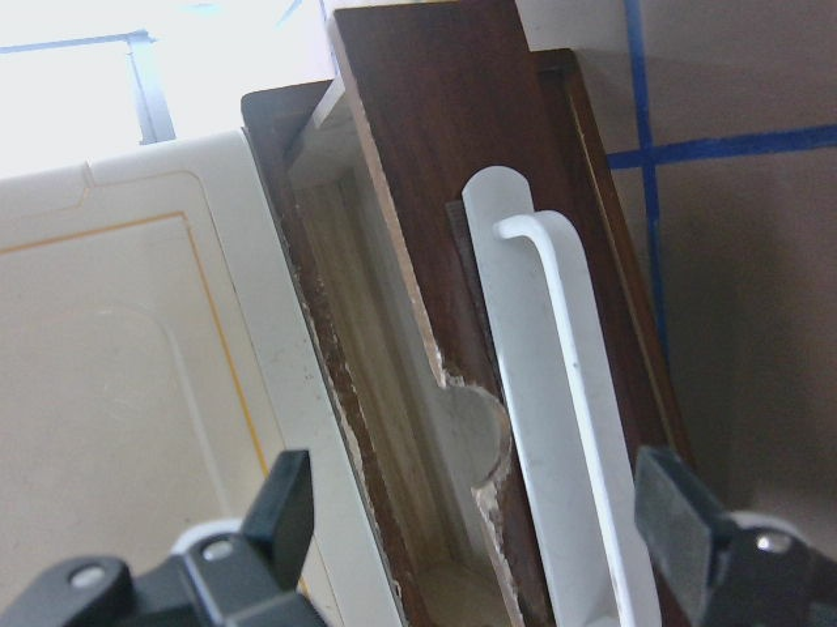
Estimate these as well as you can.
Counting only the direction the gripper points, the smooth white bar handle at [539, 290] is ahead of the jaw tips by 74 mm.
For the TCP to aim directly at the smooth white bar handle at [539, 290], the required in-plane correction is 27 mm to the right and 32 mm up.
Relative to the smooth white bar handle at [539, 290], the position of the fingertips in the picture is lower.
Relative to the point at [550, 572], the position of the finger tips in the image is higher.
